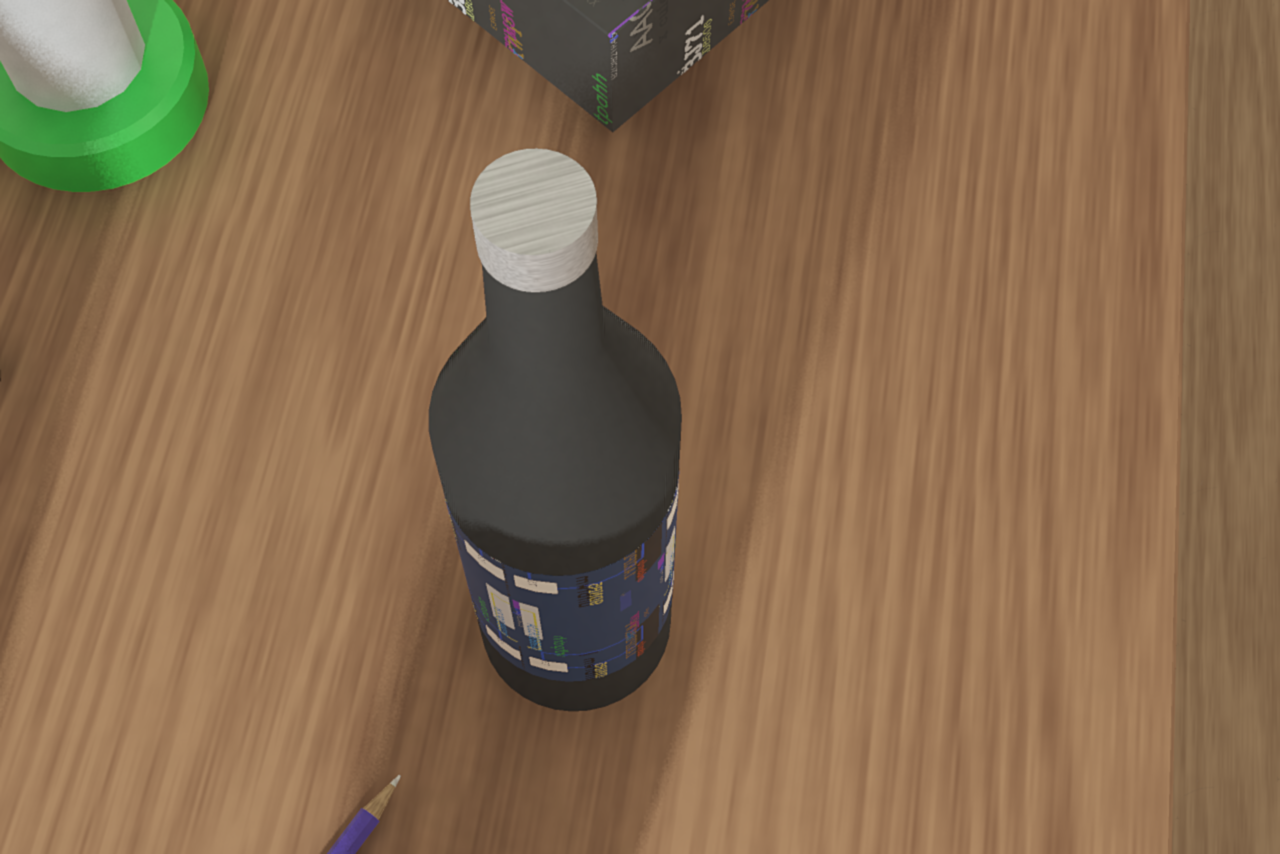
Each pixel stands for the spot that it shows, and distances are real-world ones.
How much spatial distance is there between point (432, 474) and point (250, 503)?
0.248 feet

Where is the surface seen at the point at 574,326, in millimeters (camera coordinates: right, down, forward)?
(-17, -26, 426)

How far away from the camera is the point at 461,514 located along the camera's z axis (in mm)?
506

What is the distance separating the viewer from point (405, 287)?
73.4 cm

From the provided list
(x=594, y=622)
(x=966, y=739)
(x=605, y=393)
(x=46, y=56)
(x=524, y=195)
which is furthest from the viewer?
(x=46, y=56)

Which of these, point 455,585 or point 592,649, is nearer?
point 592,649

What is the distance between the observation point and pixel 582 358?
443 mm

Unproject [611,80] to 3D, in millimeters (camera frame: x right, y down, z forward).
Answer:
(-13, -152, 734)

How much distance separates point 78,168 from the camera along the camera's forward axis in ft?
2.409

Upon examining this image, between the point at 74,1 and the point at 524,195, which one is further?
the point at 74,1

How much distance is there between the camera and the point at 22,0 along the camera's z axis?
667 mm

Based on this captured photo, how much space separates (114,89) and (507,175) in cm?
39.7

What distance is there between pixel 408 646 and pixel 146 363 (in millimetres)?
175

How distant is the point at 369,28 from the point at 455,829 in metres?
0.384

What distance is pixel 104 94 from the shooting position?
731mm

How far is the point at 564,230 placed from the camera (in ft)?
1.289

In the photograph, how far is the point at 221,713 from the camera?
2.136ft
